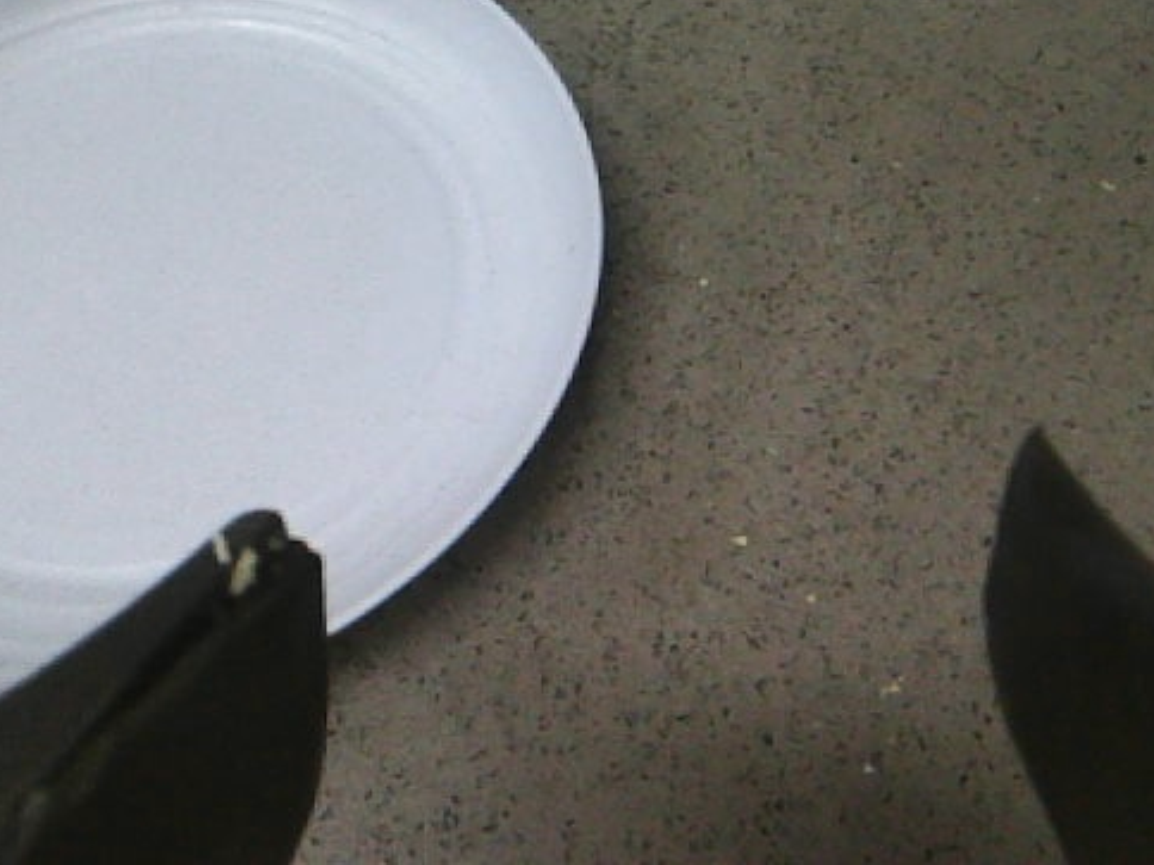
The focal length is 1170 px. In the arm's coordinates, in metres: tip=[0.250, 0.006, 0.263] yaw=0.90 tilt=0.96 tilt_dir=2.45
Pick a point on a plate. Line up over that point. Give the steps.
Plate: pixel (237, 196)
Going straight down, the gripper lands at: (642, 842)
Offset right in the picture ≈ -0.106 m
Offset up in the picture ≈ 0.157 m
Picture right, in the arm's axes = (cos(yaw), sin(yaw)) = (cos(0.90), sin(0.90)) = (0.622, 0.783)
Picture up, in the arm's axes = (-sin(yaw), cos(yaw)) = (-0.783, 0.622)
Move = offset right × picture right + offset up × picture up = -0.106 × (0.622, 0.783) + 0.157 × (-0.783, 0.622) = (-0.189, 0.015) m
New position = tip + move = (0.250, 0.006) + (-0.189, 0.015) = (0.061, 0.021) m
Length of the move = √((-0.189)² + 0.015²) = 0.190 m
Lined up before the move (within 0.02 m)? 0.190 ≥ 0.02, so no
